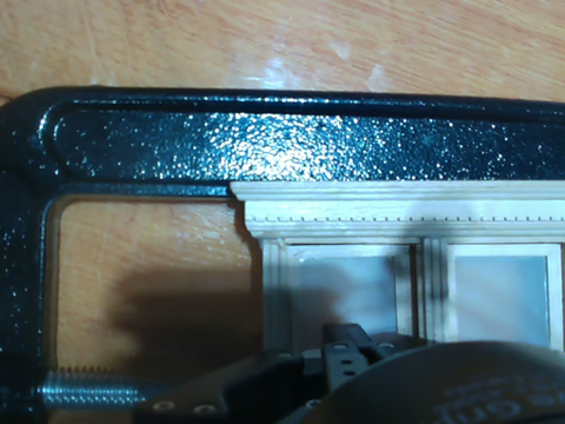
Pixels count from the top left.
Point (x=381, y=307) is 1.7 cm above the work surface.
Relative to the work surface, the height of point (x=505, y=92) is 0.0 cm.
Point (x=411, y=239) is 2.4 cm above the work surface.
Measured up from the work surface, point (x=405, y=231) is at 2.7 cm.
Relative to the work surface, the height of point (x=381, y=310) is 1.7 cm.
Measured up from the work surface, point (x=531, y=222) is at 3.0 cm.
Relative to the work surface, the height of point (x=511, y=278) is 1.6 cm.
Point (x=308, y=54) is 0.0 cm above the work surface.
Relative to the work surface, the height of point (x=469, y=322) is 1.5 cm.
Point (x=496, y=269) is 1.6 cm above the work surface.
